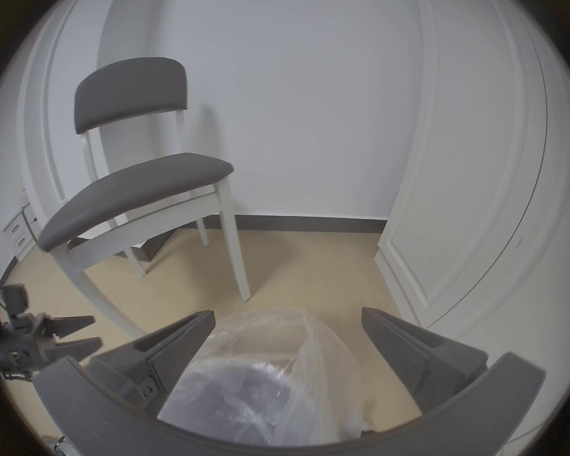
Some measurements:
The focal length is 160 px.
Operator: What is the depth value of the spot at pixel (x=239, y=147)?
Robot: It's roughly 619 mm from the lens.
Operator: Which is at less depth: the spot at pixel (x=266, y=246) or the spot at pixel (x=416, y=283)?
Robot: It looks like the spot at pixel (x=416, y=283) is nearer.
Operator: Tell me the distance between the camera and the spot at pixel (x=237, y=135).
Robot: The camera is 591 mm from the spot at pixel (x=237, y=135).
